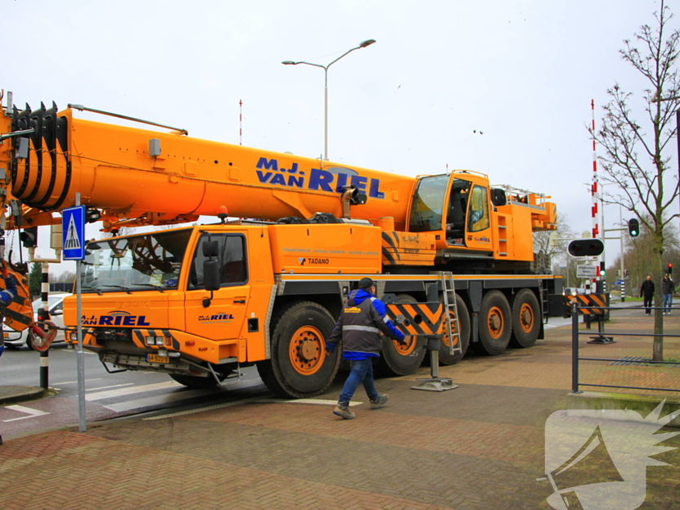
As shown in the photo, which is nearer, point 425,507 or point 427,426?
point 425,507

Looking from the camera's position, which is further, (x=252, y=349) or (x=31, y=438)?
(x=252, y=349)

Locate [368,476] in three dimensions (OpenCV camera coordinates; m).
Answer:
(0.24, 1.90, 5.29)

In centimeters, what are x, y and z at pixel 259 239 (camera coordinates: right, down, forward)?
(-111, -21, 850)

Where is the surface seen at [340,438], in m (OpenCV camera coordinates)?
(0.00, 1.95, 6.55)

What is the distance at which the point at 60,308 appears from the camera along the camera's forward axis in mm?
16710

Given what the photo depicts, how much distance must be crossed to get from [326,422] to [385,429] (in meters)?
0.75

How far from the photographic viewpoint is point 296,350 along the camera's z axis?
8705 millimetres

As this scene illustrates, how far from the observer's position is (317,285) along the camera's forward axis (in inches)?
355

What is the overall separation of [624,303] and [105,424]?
4711 centimetres

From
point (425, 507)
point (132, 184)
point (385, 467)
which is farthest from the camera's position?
point (132, 184)

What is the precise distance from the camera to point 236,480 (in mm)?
5236

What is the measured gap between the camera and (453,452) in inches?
234

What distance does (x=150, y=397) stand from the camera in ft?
31.3

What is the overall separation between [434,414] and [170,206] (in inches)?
177

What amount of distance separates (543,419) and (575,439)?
0.88m

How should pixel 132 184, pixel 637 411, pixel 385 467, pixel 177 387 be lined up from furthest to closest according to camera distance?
pixel 177 387 → pixel 132 184 → pixel 637 411 → pixel 385 467

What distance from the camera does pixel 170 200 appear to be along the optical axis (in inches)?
334

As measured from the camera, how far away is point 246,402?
890 cm

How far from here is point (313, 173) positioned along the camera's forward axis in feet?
33.7

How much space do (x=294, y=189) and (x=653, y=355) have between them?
6695mm

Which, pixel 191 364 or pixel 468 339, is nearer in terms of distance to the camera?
pixel 191 364

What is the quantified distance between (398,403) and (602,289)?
47.8 ft
